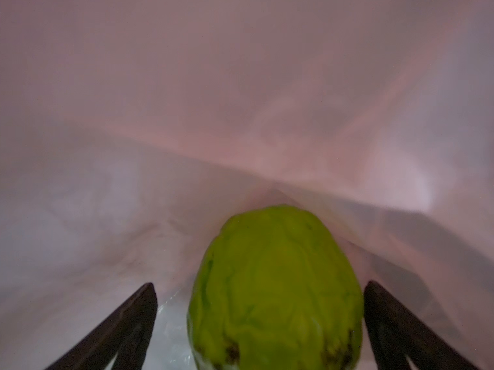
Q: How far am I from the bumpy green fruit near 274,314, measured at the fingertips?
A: Around 2.0 cm
